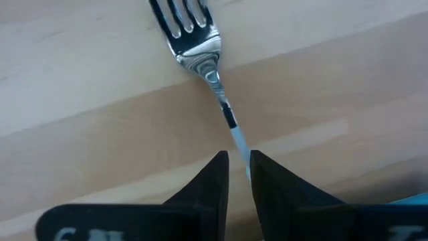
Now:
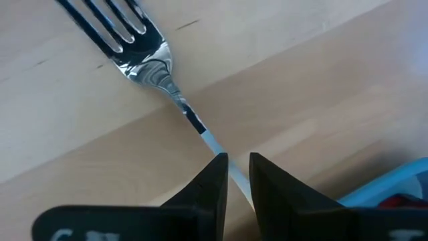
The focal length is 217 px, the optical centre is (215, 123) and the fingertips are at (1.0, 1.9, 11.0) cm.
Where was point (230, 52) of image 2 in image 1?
[269, 35]
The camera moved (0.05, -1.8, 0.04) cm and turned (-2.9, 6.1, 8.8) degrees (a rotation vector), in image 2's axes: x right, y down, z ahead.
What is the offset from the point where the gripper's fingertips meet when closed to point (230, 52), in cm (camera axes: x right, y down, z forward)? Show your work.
In image 1: (269, 35)
Lens distortion: small
Without the rotation = (269, 35) rotated by (2.9, -6.1, -8.8) degrees = (231, 18)
Parallax in y = 18 - 52 = -34 px
Pixels from centre = 18 - 123 = -105 px
Depth = (focal length × move down - pixels from centre × move ahead) / parallax = (217 × (-1.8) - (-105) × 0.04) / (-34) = (-390.6 - (-4.2)) / (-34) = -386.4 / (-34) = 11.4 cm
Right of the camera = (x - centre x) × depth / focal length = (230 - 215) × 11.4 / 217 = 0.8 cm
Down from the camera = (y - centre y) × depth / focal length = (52 - 123) × 11.4 / 217 = -3.7 cm
Offset = (right, down, depth) - fingertips = (0.8, -3.7, 11.4) - (1.0, 1.9, 11.0) = (-0.2, -5.6, 0.4) cm
Is that point where the fingertips would close? no
